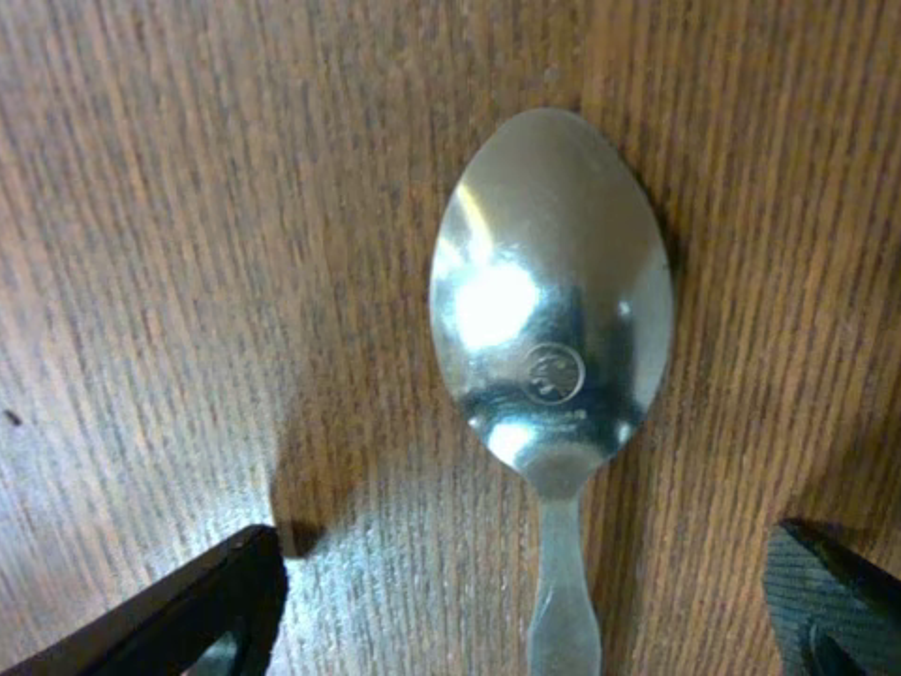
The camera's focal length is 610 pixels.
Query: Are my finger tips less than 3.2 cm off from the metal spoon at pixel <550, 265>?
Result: no
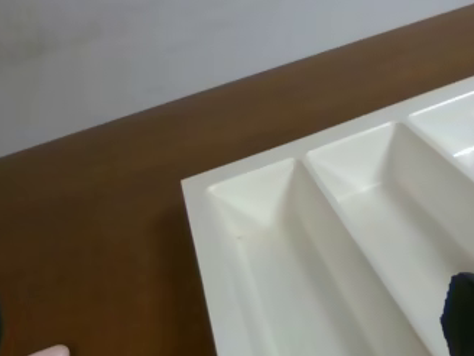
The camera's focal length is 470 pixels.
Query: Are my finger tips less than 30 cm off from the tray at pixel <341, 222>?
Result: yes
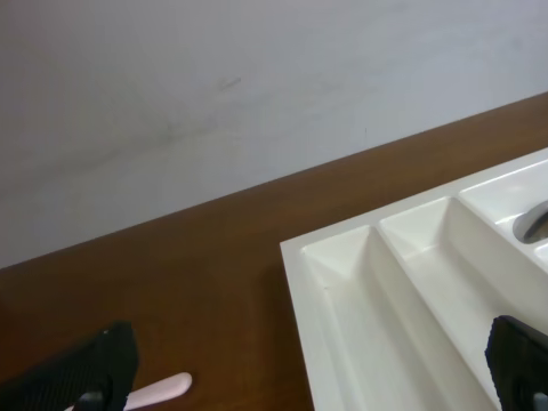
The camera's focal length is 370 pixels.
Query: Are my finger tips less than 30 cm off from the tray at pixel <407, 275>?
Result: yes
